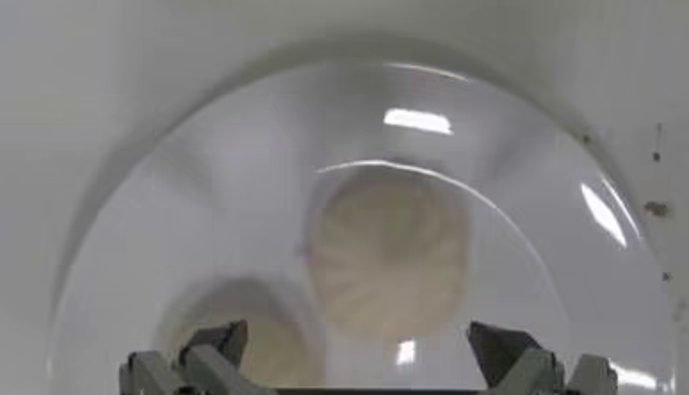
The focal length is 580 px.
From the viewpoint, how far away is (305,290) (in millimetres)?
303

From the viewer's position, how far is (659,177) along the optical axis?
0.33m

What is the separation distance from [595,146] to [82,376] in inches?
11.61

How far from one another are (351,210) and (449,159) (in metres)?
0.06

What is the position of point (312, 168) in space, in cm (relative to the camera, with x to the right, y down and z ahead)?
(-1.7, -1.5, 30.1)

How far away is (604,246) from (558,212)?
0.103ft

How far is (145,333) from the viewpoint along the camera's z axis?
0.29 m

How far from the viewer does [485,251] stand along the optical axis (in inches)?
12.39

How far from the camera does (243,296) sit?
29.8cm

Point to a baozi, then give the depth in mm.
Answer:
(383, 248), 308 mm

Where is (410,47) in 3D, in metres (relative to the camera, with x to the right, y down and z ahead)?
(0.035, -0.082, 0.317)

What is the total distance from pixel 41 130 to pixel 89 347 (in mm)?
112

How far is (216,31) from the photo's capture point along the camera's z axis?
0.999ft

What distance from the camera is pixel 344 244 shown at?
1.003 ft

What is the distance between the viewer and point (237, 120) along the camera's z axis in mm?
291
